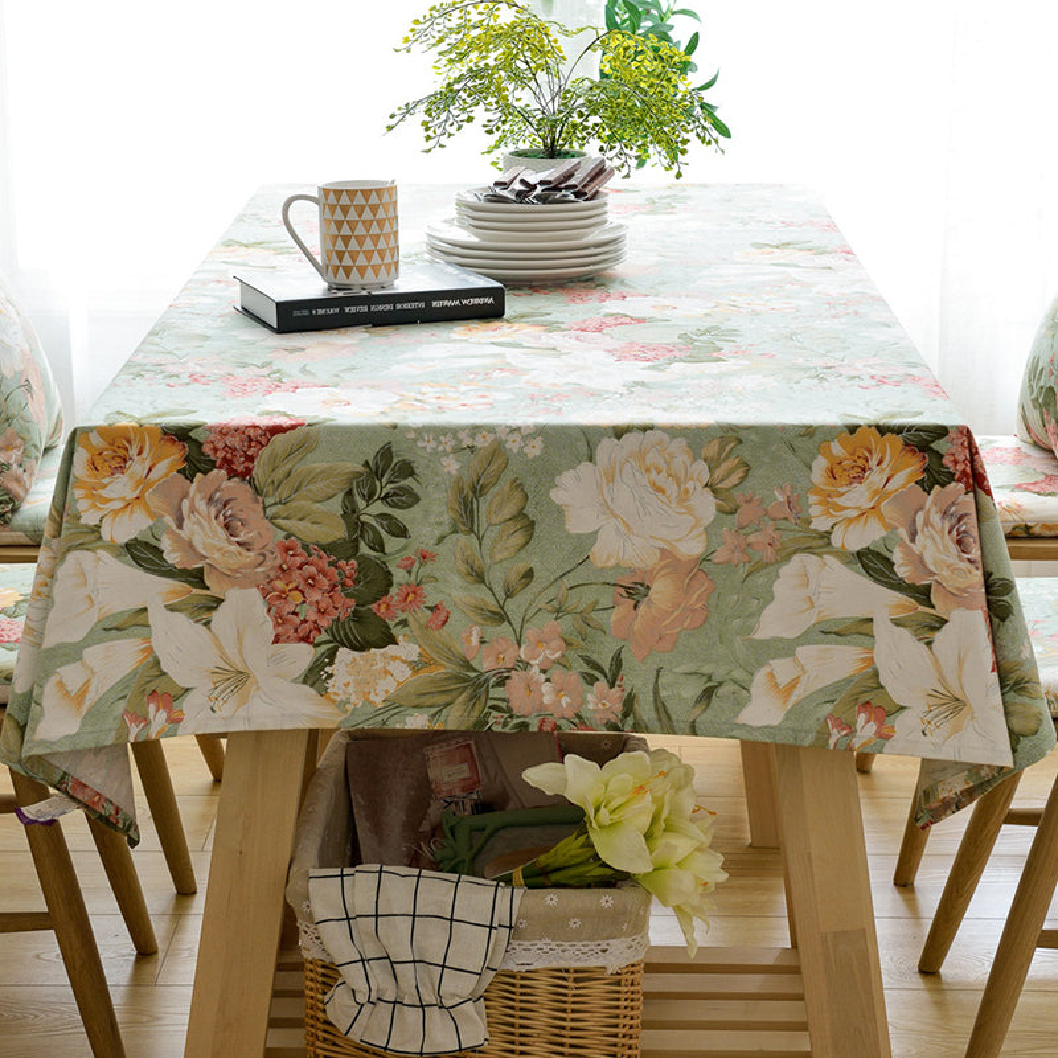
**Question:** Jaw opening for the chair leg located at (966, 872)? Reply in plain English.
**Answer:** The breadth of the chair leg located at (966, 872) is about 0.03 m.

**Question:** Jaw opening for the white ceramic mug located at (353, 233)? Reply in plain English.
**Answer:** The breadth of the white ceramic mug located at (353, 233) is about 0.11 m.

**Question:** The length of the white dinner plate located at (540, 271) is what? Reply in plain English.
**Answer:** Along its longest axis, the white dinner plate located at (540, 271) measures 0.20 m.

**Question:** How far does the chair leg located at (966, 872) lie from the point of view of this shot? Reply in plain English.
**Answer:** In this image, the depth of the chair leg located at (966, 872) is roughly 2.47 m.

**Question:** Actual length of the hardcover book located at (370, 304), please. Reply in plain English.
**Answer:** The maximum extent of the hardcover book located at (370, 304) is roughly 0.25 m.

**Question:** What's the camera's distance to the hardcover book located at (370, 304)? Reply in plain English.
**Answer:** The photo places the hardcover book located at (370, 304) at a depth of 2.19 m.

